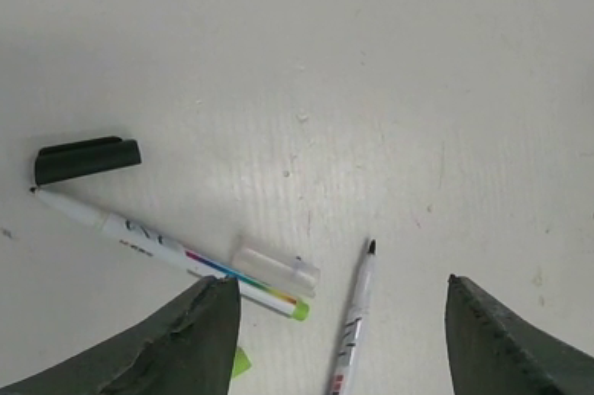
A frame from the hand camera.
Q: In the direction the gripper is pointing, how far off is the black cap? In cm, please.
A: 9.0 centimeters
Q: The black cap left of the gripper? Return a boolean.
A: True
